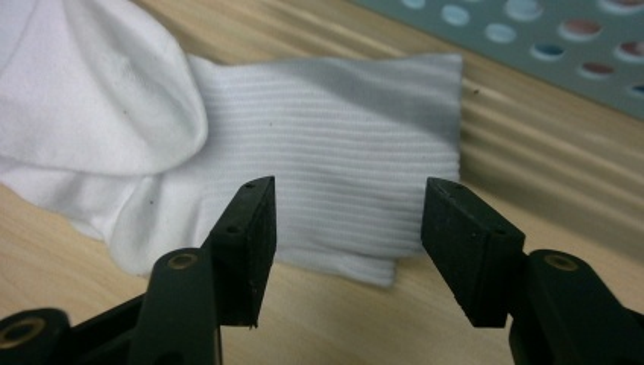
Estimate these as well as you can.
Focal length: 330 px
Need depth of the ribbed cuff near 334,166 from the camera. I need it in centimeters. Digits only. 14
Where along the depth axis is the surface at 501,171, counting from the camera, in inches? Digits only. 5
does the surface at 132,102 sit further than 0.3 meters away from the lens no
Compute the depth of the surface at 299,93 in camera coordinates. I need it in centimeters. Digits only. 14
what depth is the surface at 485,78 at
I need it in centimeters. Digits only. 13
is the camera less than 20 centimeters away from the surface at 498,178 yes
